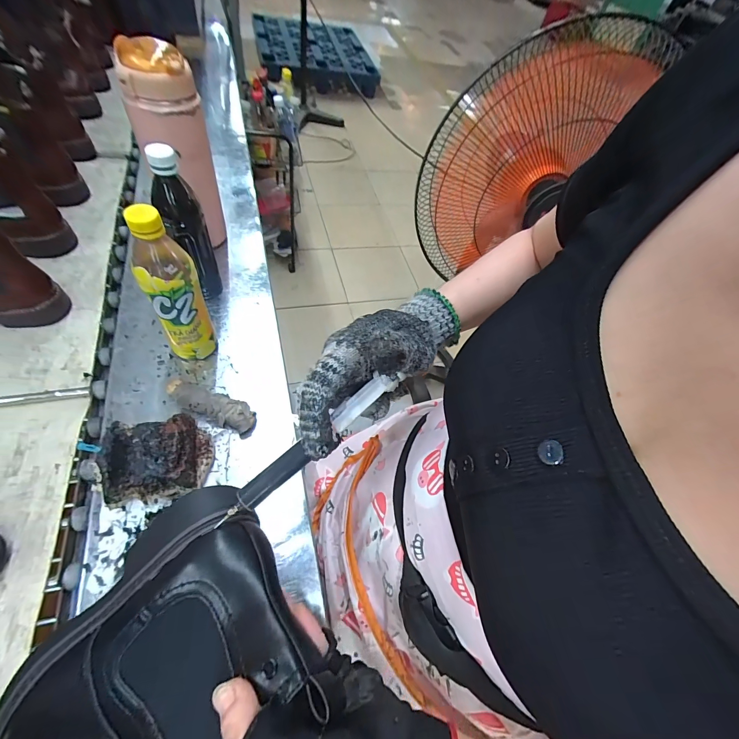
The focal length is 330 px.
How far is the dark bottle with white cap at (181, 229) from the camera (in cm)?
48.0
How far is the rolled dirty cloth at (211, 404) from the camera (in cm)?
43.7
